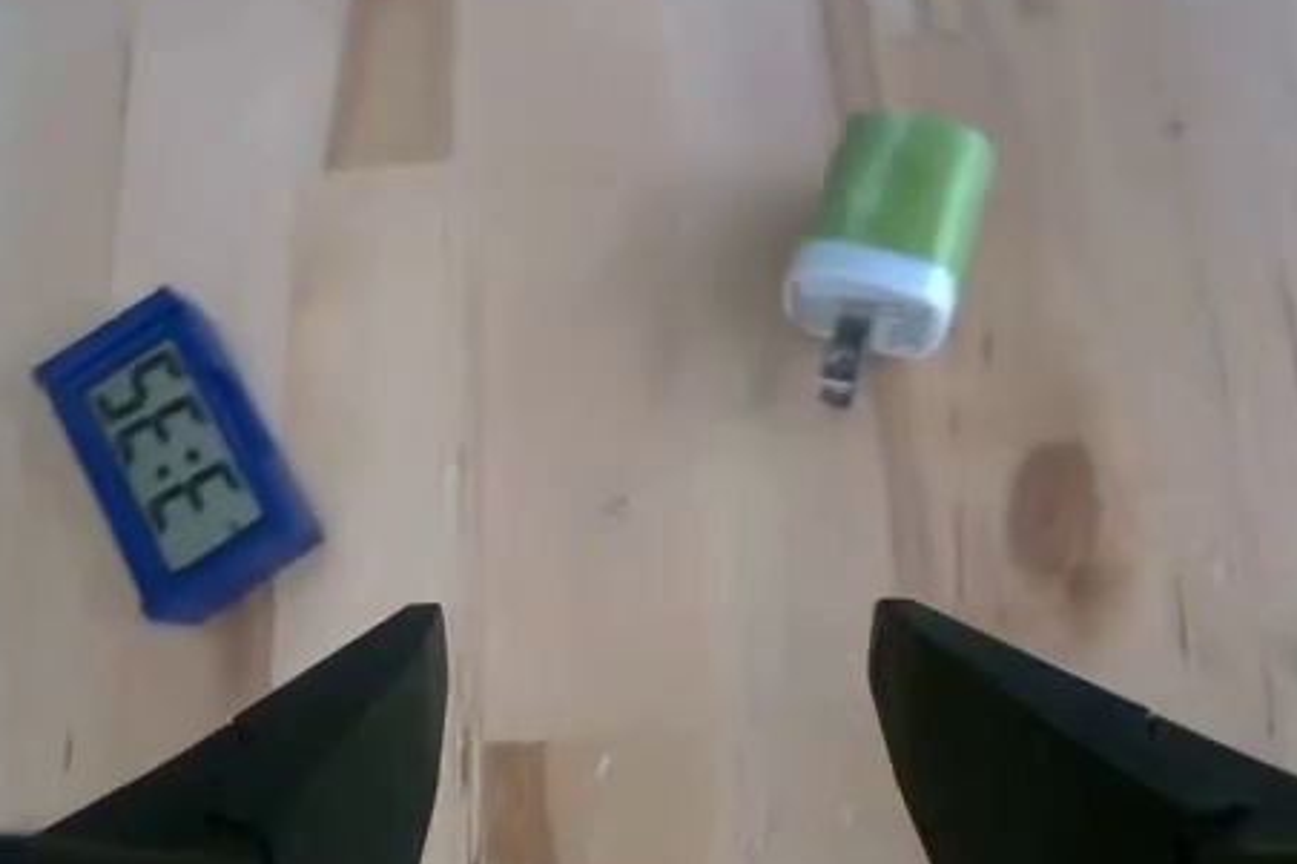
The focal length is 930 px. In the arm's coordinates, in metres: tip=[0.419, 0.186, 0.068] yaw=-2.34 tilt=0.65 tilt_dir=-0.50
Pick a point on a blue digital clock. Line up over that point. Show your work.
Blue digital clock: at (205, 506)
Where the gripper would land: (721, 670)
Error right in the image ≈ -0.100 m
Error up in the image ≈ 0.031 m
Image right, in the arm's axes = (cos(yaw), sin(yaw)) = (cos(-2.34), sin(-2.34)) = (-0.696, -0.718)
Image up, in the arm's axes = (-sin(yaw), cos(yaw)) = (0.718, -0.696)
Move = error right × image right + error up × image up = -0.100 × (-0.696, -0.718) + 0.031 × (0.718, -0.696) = (0.092, 0.050) m
New position = tip + move = (0.419, 0.186) + (0.092, 0.050) = (0.511, 0.236) m
Length of the move = √(0.092² + 0.050²) = 0.105 m
Lined up before the move (within 0.02 m)? 0.105 ≥ 0.02, so no
